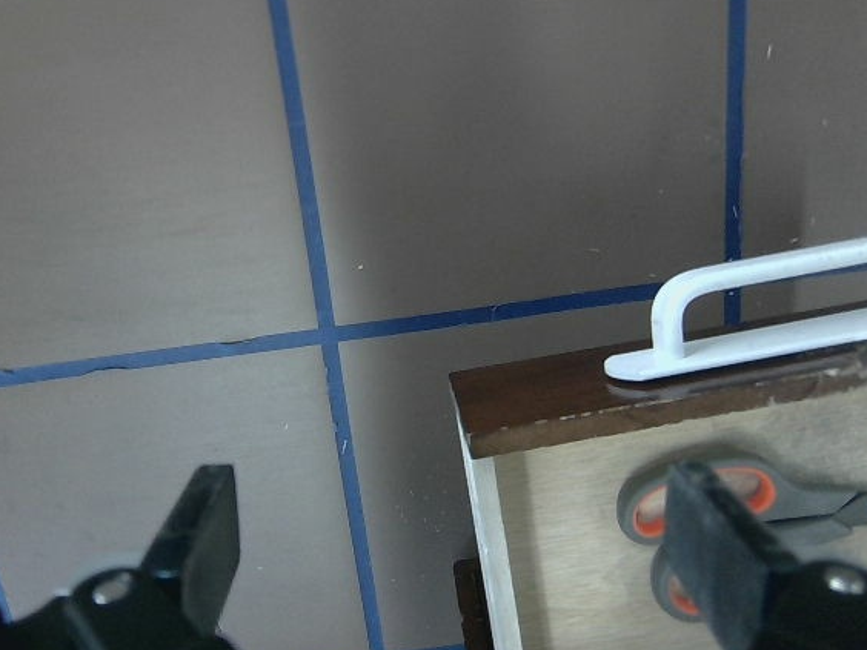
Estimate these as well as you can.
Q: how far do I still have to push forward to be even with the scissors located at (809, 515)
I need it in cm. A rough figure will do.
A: 15cm
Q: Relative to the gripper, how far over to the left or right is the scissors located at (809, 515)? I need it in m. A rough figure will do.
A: Right 0.17m
